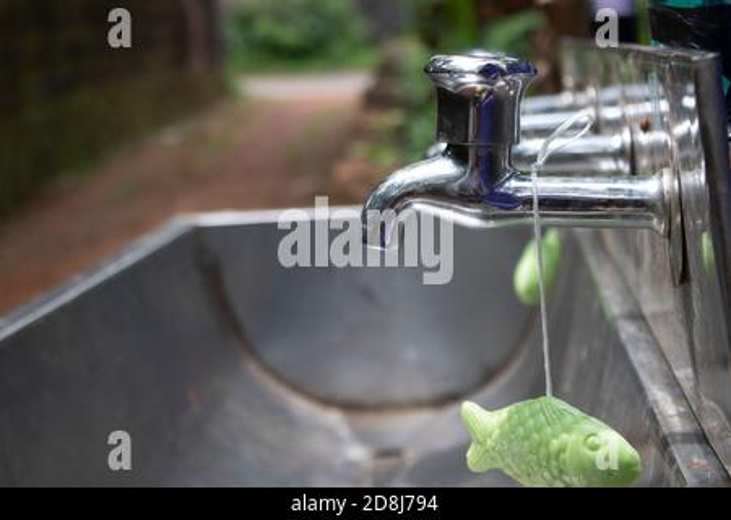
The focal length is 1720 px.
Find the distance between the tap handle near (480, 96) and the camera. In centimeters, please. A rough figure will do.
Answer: 71 centimeters.
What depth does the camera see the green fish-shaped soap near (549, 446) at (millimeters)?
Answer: The depth is 673 millimeters.
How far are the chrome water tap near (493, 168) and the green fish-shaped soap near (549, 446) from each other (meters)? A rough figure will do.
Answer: Approximately 0.13 meters.
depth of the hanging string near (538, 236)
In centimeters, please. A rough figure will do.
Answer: Looks like 74 centimeters.
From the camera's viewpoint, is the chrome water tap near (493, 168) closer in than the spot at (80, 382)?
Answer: Yes.
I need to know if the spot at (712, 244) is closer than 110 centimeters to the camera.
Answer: Yes.
